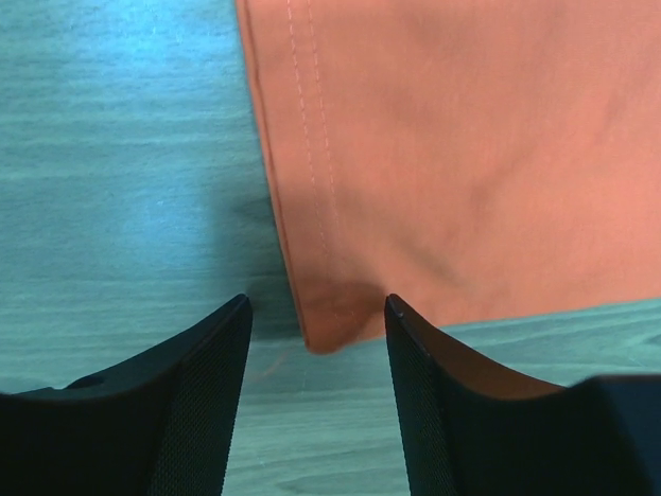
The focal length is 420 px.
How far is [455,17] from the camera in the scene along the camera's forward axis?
0.120m

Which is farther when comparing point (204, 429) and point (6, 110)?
point (6, 110)

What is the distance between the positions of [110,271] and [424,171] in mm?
113

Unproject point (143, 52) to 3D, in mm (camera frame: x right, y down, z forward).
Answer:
(-53, -56, 118)

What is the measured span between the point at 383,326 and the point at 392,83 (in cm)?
8.8

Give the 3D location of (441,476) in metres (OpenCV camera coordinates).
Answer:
(0.021, 0.042, 0.076)

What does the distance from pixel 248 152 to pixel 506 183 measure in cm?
8.7

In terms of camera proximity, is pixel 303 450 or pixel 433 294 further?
pixel 303 450

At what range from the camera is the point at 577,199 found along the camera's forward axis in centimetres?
14.6

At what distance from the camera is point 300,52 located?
4.76 inches

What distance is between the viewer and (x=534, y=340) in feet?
0.555

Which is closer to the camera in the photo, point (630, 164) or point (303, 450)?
point (630, 164)

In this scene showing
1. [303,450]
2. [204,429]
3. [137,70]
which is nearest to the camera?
[204,429]

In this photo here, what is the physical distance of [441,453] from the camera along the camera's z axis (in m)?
0.075

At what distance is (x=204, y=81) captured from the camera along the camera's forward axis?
0.122 metres

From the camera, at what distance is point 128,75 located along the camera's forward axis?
12.0cm

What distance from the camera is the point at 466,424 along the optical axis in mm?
61

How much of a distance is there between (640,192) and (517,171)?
0.048 m

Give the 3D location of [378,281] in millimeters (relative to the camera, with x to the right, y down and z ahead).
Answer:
(18, 12, 153)

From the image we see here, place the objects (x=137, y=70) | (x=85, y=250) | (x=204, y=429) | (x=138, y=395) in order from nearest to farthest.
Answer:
(x=138, y=395), (x=204, y=429), (x=137, y=70), (x=85, y=250)

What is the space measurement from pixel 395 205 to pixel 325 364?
7.1 centimetres

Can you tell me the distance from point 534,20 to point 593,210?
0.069m

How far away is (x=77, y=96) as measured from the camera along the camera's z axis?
12.2 cm
